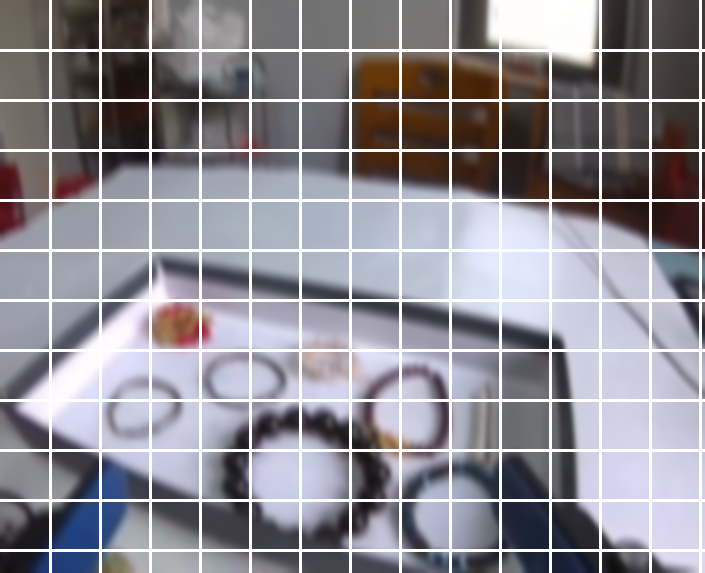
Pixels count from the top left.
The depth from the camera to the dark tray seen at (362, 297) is 11.5 inches.
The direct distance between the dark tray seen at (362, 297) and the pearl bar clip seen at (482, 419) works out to 4.2 inches.
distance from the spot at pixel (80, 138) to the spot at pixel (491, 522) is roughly 109.3 inches
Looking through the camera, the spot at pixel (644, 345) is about 12.9 inches away.
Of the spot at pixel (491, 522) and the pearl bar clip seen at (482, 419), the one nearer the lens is the spot at pixel (491, 522).
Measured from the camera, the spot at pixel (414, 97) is 46.0 inches away.
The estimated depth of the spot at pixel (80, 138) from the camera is 86.7 inches.
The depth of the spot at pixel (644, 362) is 12.2 inches.
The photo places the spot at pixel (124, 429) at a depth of 9.0 inches.
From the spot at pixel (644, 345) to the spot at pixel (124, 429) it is 15.7 inches.
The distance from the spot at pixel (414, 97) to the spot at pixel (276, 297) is 40.7 inches.
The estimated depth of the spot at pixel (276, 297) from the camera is 12.2 inches.
